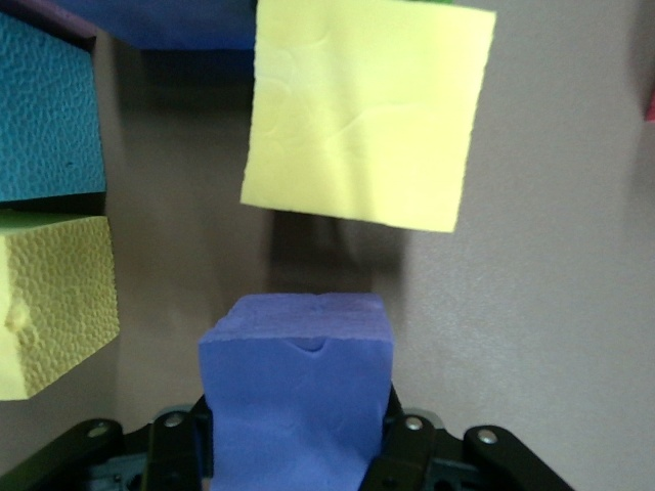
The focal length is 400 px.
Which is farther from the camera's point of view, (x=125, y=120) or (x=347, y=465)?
(x=125, y=120)

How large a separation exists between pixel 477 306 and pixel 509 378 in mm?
39

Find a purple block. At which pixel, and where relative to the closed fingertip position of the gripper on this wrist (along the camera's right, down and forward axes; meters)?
(297, 394), offset (0.001, -0.020, -0.048)

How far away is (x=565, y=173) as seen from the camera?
0.16m

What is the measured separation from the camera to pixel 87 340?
0.17 m

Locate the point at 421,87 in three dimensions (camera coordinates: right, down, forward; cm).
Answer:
(2.4, -4.3, 10.5)

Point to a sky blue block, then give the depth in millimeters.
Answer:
[46,112], 143 millimeters

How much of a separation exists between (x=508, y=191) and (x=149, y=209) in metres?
0.16

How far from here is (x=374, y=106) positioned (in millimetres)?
107

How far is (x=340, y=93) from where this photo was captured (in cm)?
10.6

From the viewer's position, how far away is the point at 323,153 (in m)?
0.11

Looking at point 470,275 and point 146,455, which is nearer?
point 146,455

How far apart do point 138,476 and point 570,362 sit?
0.18 metres

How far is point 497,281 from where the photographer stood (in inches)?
6.84

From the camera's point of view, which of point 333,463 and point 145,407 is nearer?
point 333,463

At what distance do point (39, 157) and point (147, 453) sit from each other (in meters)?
0.11

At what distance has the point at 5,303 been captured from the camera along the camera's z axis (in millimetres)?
128

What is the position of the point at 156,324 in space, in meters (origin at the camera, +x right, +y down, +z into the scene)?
(-0.083, 0.036, 0.188)

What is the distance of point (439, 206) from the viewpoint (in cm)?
11.2
